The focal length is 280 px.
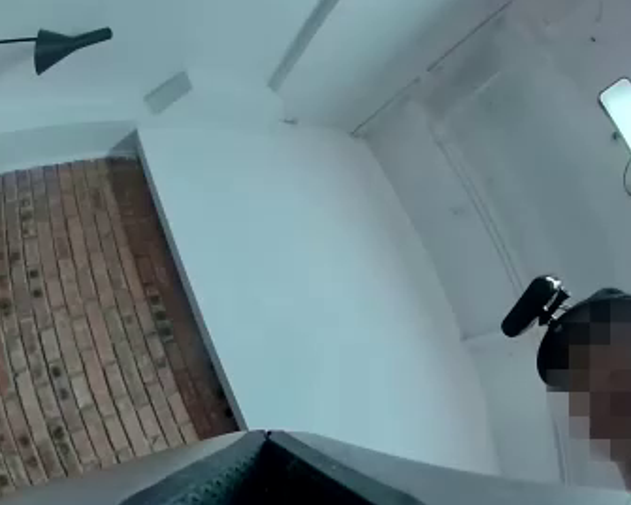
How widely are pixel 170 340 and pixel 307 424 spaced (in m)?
0.581

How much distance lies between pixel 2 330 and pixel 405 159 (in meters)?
2.258

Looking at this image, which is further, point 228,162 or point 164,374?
point 228,162

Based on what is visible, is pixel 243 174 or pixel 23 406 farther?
pixel 243 174

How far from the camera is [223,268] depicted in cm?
96.6

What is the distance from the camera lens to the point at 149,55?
2.905ft

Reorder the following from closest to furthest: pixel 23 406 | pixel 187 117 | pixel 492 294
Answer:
pixel 23 406, pixel 187 117, pixel 492 294

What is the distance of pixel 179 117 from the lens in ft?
3.563

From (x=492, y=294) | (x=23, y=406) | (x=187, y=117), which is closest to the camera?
(x=23, y=406)

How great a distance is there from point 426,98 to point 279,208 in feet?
4.505

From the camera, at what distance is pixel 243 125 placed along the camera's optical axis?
4.409ft

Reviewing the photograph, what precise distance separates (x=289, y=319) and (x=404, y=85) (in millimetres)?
1653

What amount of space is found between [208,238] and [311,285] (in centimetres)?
46.5

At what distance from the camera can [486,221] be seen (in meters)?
1.643

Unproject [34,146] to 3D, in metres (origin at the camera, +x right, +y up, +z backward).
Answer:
(-1.010, 0.449, -0.733)

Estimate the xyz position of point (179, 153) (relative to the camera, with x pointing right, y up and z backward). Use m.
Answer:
(-0.542, 0.425, -1.071)

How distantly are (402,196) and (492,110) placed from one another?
787 mm

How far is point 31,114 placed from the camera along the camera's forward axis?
2.258 ft

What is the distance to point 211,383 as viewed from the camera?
0.875m

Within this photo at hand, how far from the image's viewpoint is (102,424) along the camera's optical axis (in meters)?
0.599

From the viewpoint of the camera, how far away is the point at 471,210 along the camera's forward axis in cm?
170.3

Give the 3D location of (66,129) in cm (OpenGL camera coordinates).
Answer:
(-88.5, 50.1, -78.3)

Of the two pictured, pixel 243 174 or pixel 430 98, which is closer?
pixel 243 174
